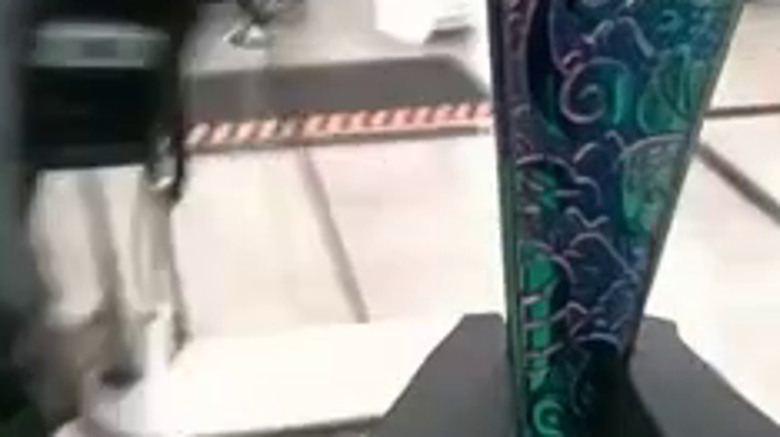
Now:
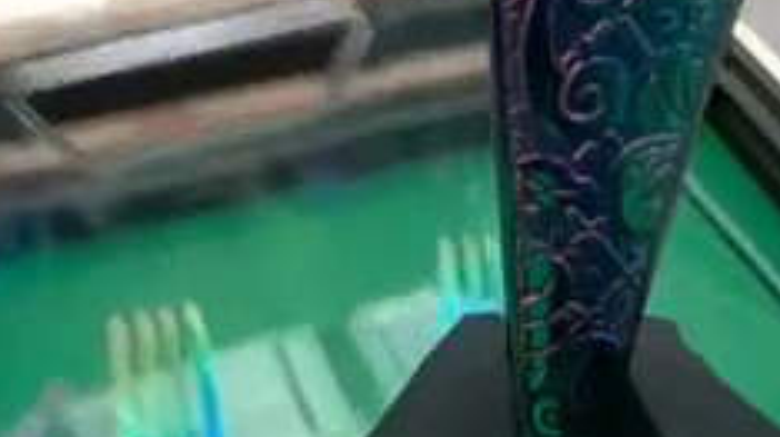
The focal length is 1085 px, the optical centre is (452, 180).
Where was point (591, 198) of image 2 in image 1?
moved
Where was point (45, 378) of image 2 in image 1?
out of view
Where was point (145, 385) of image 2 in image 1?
out of view
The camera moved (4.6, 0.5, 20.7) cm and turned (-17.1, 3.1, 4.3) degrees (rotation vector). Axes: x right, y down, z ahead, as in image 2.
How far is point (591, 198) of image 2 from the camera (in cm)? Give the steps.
Match in image 1: it moved, so can't triangulate
Estimated depth ≈ 8.3 cm
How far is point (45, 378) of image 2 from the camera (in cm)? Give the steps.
Match in image 1: out of view, so can't triangulate
Estimated depth ≈ 27.6 cm
